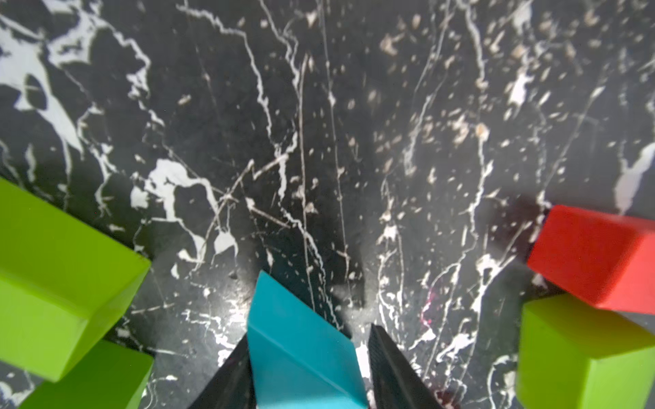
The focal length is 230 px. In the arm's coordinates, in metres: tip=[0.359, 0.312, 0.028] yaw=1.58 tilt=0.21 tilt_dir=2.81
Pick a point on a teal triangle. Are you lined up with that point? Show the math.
Teal triangle: pixel (301, 354)
Spot straight below the gripper: (321, 337)
Gap right in the image ≈ -0.008 m
Gap up in the image ≈ 0.010 m (as if seen from straight overhead; perspective puts the point's pixel below the landing spot)
Image right, in the arm's axes = (cos(yaw), sin(yaw)) = (cos(1.58), sin(1.58)) = (-0.009, 1.000)
Image up, in the arm's axes = (-sin(yaw), cos(yaw)) = (-1.000, -0.009)
Move = gap right * image right + gap up * image up = -0.008 * (-0.009, 1.000) + 0.010 * (-1.000, -0.009) = (-0.010, -0.008) m
Target = tip + move = (0.359, 0.312) + (-0.010, -0.008) = (0.349, 0.304) m
Length of the move = sqrt((-0.010)^2 + (-0.008)^2) = 0.013 m
Lined up (within 0.02 m)? 0.013 < 0.02, so yes
